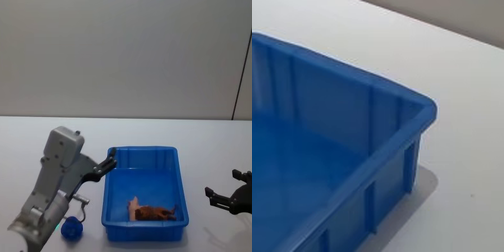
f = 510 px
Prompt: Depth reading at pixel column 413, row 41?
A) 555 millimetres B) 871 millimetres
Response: A

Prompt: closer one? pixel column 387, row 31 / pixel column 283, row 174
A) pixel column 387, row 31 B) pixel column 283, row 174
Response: B

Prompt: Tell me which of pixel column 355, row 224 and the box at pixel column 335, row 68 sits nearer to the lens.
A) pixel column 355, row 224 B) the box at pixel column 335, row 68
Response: A

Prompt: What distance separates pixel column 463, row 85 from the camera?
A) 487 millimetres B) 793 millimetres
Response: A

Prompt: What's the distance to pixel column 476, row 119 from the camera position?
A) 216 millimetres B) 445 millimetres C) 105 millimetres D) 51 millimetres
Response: B

